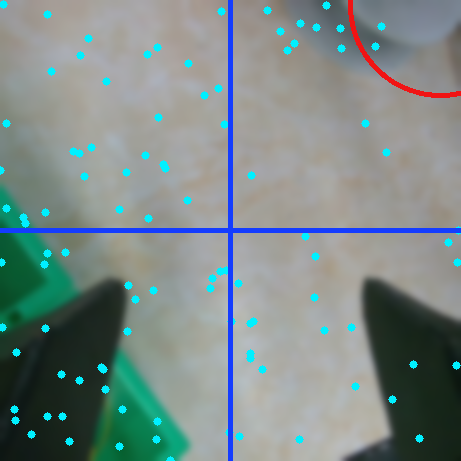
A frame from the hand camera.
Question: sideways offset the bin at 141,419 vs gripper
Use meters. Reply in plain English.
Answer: Should be 0.07 m to the left.

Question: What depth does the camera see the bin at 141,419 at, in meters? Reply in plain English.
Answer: I'd estimate 0.27 m.

